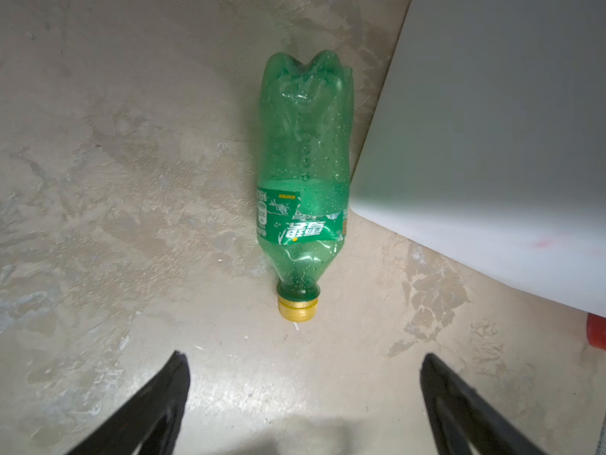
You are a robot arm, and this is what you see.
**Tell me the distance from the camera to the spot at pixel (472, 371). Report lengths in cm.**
30.5 cm

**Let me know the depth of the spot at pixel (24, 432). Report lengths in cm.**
15.4 cm

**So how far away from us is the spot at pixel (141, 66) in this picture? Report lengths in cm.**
15.7 cm

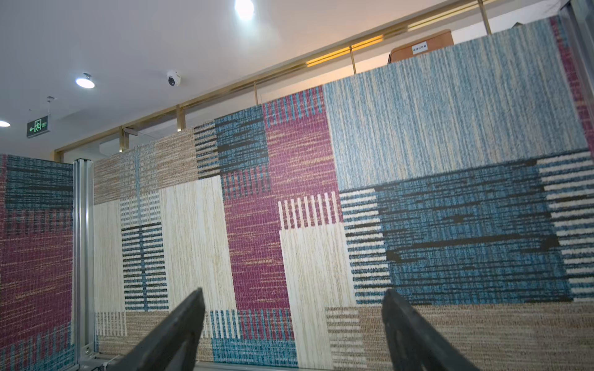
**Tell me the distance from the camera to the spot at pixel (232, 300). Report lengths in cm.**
48.9 cm

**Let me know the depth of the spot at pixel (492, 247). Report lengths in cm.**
35.2 cm

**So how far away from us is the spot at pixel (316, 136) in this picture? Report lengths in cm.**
44.3 cm

